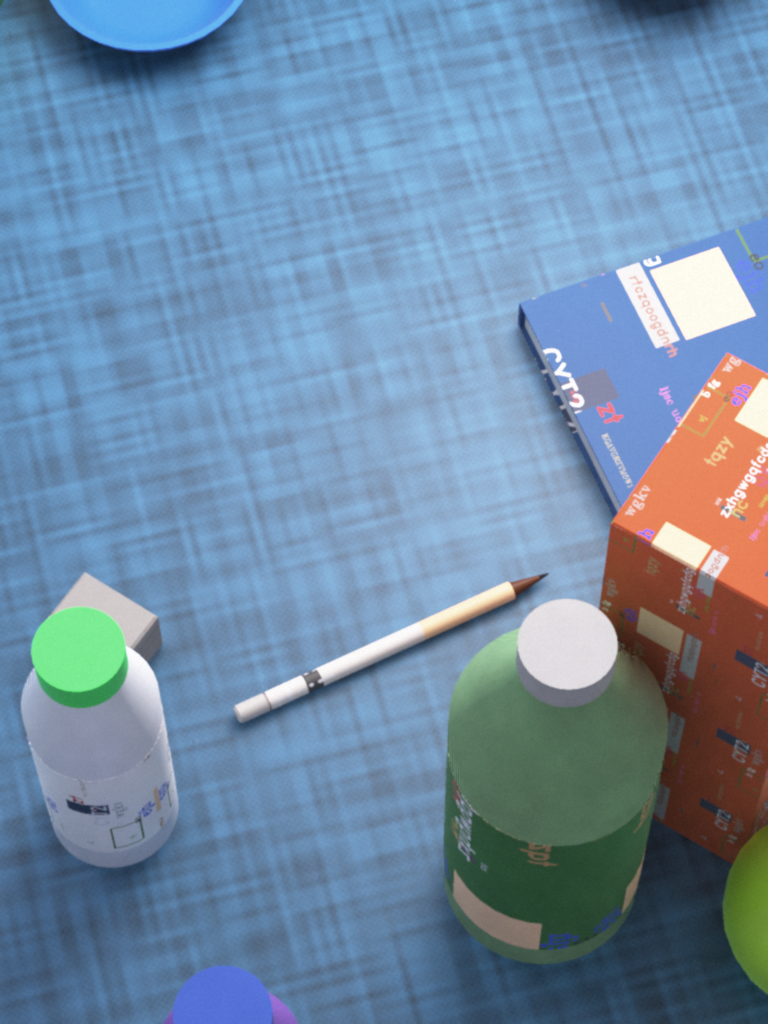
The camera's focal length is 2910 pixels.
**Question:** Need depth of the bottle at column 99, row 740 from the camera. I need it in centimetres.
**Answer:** 95.1 cm.

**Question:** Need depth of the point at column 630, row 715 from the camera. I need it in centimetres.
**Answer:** 90.0 cm.

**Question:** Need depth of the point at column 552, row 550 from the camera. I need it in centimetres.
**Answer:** 109.9 cm.

